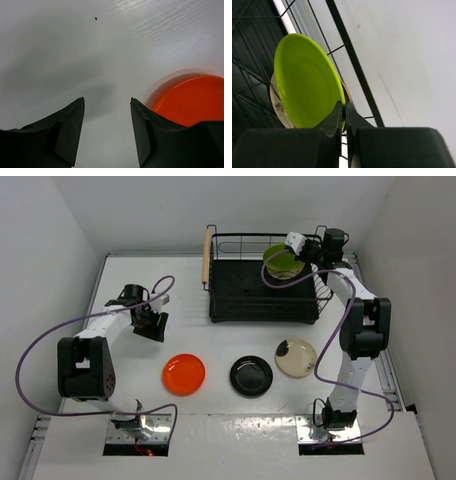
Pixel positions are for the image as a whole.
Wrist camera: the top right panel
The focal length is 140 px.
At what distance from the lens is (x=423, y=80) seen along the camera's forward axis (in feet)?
1.01

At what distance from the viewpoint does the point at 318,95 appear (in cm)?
18.7

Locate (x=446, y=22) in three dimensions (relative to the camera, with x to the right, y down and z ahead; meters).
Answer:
(0.184, -0.116, 0.250)

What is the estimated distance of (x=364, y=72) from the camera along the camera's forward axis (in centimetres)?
38.4

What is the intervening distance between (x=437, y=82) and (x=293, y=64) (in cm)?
28.9

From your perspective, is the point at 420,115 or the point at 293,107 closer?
the point at 293,107

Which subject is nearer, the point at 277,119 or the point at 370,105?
the point at 370,105

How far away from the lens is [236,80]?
0.24 metres

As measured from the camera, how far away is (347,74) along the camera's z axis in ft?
1.30

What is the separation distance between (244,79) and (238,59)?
38 millimetres

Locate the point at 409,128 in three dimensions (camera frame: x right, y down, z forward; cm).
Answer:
(1.6, 1.1, 3.4)

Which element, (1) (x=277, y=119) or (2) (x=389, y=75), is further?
(2) (x=389, y=75)

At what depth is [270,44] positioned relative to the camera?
0.29m

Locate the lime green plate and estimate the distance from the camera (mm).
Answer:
(304, 80), 198 mm

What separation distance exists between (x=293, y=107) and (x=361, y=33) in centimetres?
24.6

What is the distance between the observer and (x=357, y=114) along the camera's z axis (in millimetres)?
106

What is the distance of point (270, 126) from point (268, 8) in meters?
0.25

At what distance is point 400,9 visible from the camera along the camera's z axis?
0.929ft
